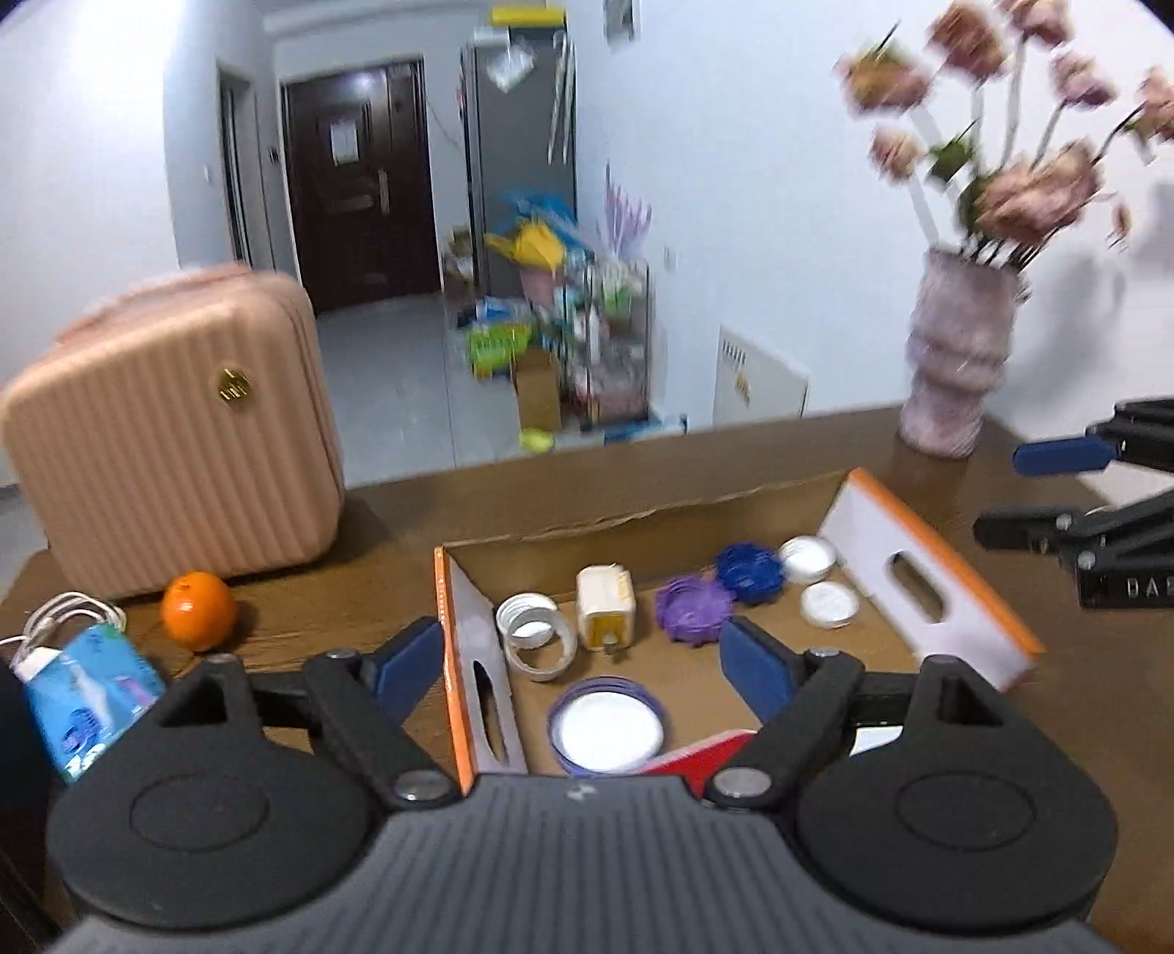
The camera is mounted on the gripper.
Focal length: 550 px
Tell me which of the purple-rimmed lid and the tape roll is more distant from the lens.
tape roll
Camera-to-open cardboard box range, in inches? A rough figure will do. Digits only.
15
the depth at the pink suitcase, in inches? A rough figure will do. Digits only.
13
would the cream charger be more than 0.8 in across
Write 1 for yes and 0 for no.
1
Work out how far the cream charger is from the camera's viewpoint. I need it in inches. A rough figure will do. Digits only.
13
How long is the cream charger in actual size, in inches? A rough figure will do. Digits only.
2
